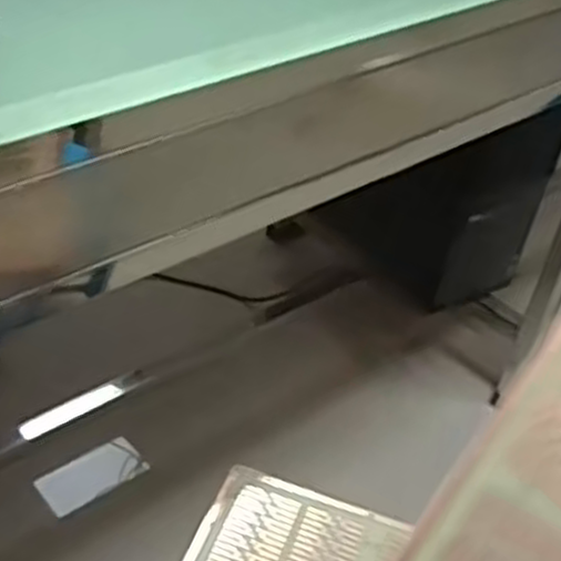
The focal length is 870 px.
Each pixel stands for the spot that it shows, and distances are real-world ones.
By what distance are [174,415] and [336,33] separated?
777 mm

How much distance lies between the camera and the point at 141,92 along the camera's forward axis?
583mm

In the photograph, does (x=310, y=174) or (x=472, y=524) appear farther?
(x=310, y=174)

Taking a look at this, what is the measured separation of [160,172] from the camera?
24.84 inches

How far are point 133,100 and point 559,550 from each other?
1.252 ft

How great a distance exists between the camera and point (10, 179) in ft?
1.776

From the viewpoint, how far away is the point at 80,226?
60.7 centimetres

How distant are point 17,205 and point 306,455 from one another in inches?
33.39

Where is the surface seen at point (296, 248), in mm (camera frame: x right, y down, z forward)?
(30, -60, 1680)

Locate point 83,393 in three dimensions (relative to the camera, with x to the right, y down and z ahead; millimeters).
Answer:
(-297, 169, 1285)

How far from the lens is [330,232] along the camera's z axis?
1.700 m

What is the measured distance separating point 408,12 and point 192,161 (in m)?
0.230

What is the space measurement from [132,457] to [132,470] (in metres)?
0.020

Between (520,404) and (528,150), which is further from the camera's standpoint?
(528,150)

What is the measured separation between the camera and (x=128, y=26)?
718 millimetres

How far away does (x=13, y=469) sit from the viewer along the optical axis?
1.186m

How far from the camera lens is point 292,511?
59.9 cm

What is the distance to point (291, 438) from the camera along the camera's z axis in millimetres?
1320

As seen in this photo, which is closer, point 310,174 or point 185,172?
point 185,172

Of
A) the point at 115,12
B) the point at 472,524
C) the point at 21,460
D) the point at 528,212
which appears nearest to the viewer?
the point at 472,524

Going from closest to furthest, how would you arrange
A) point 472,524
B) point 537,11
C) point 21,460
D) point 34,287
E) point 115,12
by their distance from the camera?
point 472,524 → point 34,287 → point 115,12 → point 537,11 → point 21,460

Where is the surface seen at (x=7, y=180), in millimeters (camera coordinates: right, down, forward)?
(-172, -63, 540)

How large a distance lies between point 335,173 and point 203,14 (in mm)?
177
